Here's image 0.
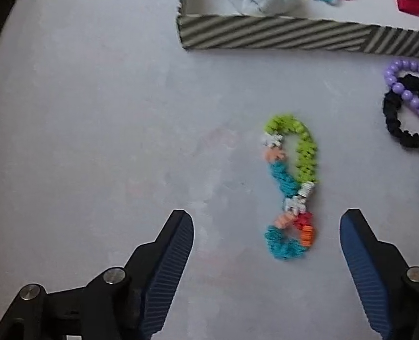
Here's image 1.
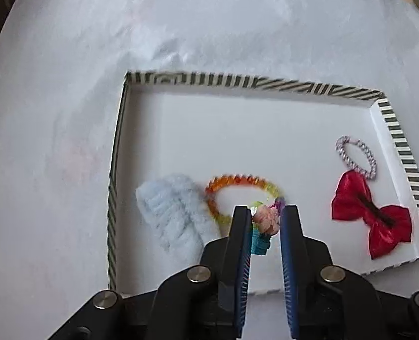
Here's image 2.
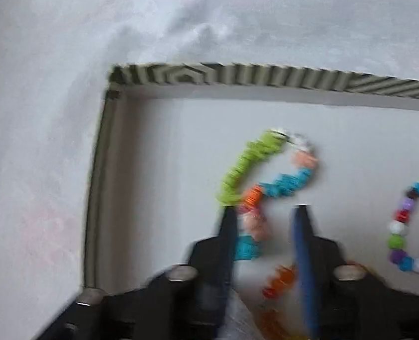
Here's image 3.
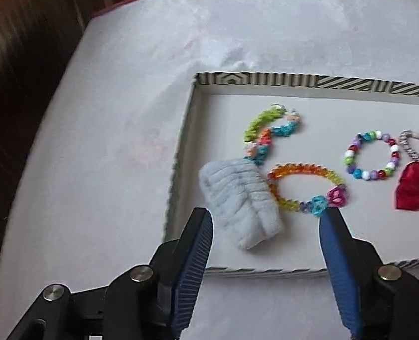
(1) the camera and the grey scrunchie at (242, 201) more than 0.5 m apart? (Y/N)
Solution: N
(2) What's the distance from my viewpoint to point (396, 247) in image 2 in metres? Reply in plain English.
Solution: That's 0.162 m.
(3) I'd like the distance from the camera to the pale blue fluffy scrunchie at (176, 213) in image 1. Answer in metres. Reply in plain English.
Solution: The camera is 0.250 m from the pale blue fluffy scrunchie at (176, 213) in image 1.
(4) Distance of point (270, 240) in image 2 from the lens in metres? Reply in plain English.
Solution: 0.170 m from the camera.
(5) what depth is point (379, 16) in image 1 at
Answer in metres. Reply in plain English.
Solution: About 0.429 m from the camera.
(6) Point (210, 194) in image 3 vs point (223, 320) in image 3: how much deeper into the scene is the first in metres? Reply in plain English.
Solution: Around 0.040 m, I think.
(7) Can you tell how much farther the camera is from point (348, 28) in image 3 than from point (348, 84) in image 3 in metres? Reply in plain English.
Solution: Approximately 0.054 m.
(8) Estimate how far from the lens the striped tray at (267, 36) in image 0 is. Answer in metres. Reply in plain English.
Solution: The depth is 0.210 m.
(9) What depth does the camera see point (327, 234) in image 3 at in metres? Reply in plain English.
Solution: I'd say 0.106 m.
